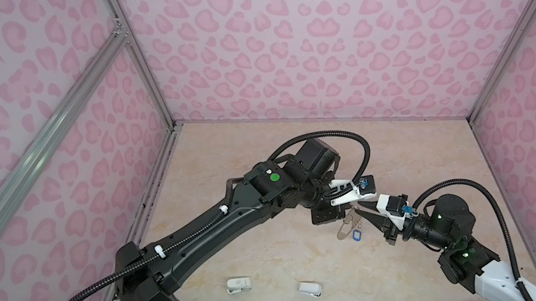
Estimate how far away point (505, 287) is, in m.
0.525
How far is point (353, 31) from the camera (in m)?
0.987
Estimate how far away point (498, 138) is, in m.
1.122
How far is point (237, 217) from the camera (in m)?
0.465
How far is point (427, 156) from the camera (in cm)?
112.9
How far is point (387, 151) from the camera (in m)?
1.136
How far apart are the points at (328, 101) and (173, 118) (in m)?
0.611
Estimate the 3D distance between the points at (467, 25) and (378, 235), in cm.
69.4
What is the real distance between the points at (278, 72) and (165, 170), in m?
0.524
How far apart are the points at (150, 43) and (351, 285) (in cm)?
94.0
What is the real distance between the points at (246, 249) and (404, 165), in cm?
59.0
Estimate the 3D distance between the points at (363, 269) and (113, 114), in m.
0.842
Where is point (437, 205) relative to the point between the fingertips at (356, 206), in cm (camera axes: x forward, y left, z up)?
-12.7, -13.1, 2.4
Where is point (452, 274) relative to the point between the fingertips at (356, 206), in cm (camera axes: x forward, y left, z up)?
-12.6, -15.8, -10.4
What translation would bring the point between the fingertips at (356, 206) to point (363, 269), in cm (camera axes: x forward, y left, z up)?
15.1, -4.2, -20.0
